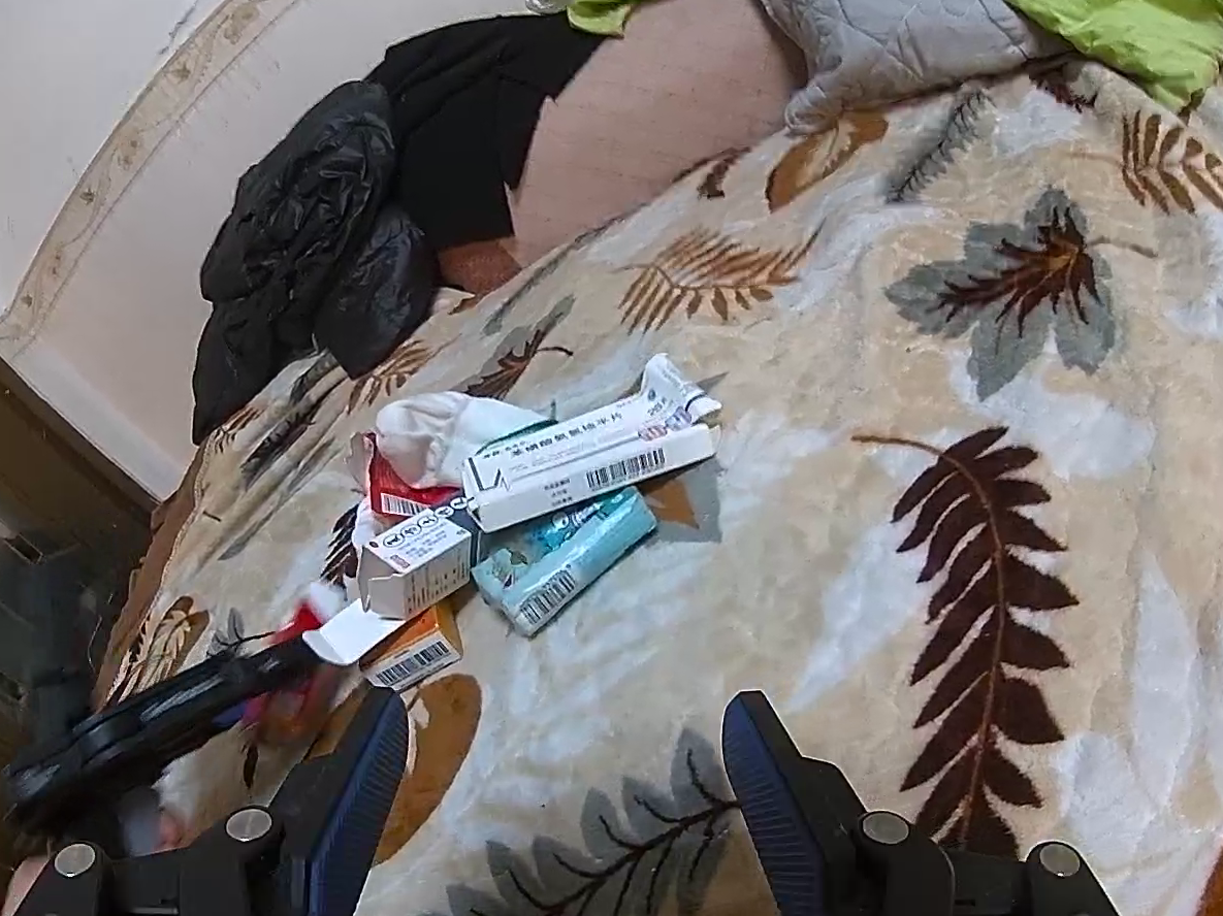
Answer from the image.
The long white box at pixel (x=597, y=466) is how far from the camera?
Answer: 27.4 cm
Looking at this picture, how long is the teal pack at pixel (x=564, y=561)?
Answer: 7.8 cm
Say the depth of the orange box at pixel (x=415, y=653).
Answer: 28.5 cm
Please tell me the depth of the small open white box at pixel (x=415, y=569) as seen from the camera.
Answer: 26.5 cm
